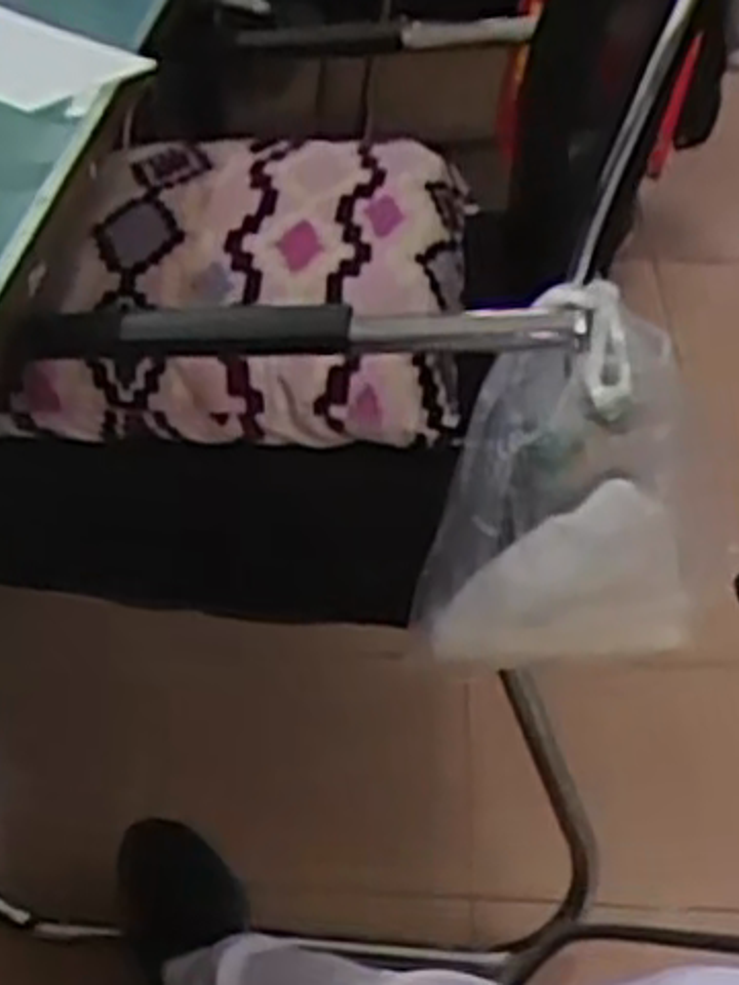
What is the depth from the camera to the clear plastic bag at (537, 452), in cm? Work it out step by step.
Edges: (557, 286), (557, 660)
True span across the view ≈ 21.6 cm
Span in the image = 660 - 286 = 374 px
Focal length ≈ 1300 px
Depth = focal length · true span / span in the image = 1300 · 21.6 / 374 = 75.1 cm
